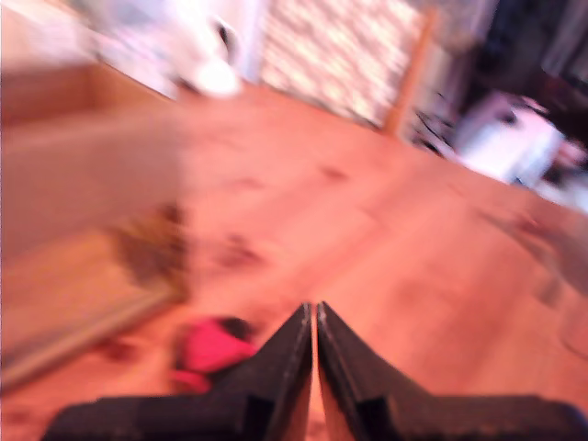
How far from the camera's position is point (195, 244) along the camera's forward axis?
0.399m

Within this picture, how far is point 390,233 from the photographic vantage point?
1.440 feet

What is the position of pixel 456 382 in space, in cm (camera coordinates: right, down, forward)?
(11.7, 11.7, 30.7)

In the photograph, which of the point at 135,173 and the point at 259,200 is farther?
the point at 259,200

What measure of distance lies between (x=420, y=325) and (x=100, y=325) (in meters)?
0.250

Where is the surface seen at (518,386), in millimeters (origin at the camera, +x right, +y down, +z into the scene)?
(164, 120, 309)

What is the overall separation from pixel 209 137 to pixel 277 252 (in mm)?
258

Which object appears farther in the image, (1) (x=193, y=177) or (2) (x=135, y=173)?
(1) (x=193, y=177)

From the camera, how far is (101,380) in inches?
11.14

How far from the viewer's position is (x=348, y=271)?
0.387m

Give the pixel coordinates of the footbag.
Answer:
(213,347)

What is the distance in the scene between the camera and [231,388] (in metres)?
0.079

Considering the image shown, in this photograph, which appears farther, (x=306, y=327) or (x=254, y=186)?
(x=254, y=186)

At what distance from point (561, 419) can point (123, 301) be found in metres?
0.318

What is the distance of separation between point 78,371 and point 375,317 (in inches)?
8.88

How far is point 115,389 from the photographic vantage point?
0.280 meters

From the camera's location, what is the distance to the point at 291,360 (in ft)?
0.297

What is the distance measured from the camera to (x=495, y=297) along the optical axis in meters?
0.380
